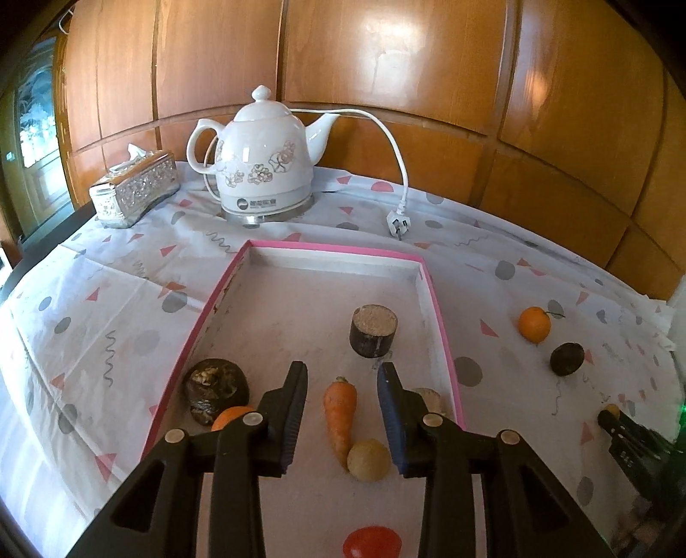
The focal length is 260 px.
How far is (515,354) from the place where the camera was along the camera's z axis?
0.22 m

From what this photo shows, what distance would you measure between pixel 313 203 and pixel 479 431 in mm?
380

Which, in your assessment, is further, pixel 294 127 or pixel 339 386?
pixel 294 127

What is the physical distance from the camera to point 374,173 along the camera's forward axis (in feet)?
1.42

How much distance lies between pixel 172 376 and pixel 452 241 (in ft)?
1.23

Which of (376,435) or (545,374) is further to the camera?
(545,374)

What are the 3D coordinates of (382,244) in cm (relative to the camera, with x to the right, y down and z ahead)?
(4.8, -6.2, 29.7)

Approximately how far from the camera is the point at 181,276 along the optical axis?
0.26 metres

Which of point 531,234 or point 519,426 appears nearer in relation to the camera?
point 519,426

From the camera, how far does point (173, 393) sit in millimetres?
141

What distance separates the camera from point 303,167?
1.088 feet

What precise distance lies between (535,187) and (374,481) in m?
0.50

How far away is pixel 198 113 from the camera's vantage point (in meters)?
0.42

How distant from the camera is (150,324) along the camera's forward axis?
208mm

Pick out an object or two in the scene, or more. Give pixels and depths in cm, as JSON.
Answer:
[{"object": "pink-edged tray", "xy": [400, 293], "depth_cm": 25.7}, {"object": "carrot", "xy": [341, 412], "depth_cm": 15.2}, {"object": "dark lumpy fruit", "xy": [217, 386], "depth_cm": 14.6}, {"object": "tissue box", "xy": [135, 189], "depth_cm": 33.5}, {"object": "round tan fruit", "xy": [369, 459], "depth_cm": 12.8}]

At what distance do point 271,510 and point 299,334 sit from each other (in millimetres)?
138

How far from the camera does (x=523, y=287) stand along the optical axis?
0.30m

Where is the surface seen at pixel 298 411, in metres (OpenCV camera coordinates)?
(-0.015, 0.042, 0.090)
